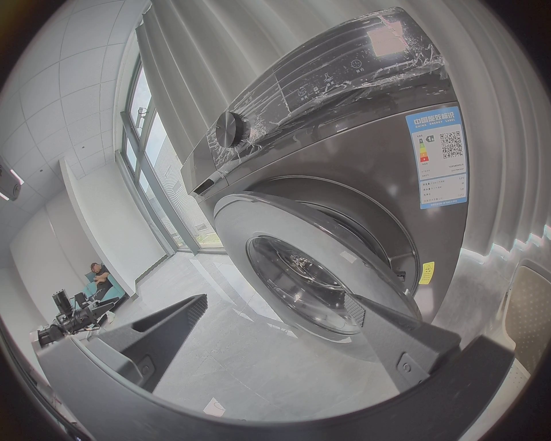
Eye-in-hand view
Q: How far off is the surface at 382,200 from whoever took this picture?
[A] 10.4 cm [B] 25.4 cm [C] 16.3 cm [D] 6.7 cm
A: C
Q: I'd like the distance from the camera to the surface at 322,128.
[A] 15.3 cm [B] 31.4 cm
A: A
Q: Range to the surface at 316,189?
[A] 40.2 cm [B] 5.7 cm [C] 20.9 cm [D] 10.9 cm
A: C
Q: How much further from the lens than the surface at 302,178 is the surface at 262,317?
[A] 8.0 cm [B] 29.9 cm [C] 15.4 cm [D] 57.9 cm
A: D
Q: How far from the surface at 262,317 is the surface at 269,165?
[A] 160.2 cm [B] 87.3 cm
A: B
